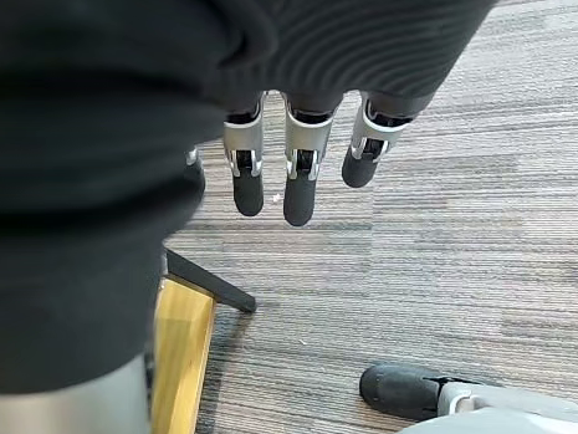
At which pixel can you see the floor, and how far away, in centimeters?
(482, 234), 53.8 centimeters

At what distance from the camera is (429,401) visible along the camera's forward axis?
459mm

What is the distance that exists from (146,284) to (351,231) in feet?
1.795

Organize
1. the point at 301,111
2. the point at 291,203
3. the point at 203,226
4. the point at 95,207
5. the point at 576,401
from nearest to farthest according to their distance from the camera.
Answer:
1. the point at 95,207
2. the point at 301,111
3. the point at 291,203
4. the point at 576,401
5. the point at 203,226

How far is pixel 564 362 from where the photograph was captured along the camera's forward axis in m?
0.459

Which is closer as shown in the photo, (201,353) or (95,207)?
(95,207)

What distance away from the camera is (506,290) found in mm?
505

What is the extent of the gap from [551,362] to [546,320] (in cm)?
5.0

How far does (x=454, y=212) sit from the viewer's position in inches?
22.06

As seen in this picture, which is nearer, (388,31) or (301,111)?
(388,31)

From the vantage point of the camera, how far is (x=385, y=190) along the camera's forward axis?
0.603 metres

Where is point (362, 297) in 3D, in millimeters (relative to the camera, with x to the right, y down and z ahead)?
(107, 119, 552)

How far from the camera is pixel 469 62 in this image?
2.109 feet

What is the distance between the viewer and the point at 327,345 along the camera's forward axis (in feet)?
1.779

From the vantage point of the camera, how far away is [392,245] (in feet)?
1.862

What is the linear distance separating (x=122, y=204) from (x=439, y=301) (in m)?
0.537

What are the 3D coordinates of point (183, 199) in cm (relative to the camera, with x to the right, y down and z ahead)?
(-1.7, -0.3, 6.0)

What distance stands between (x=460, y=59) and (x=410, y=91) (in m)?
0.670
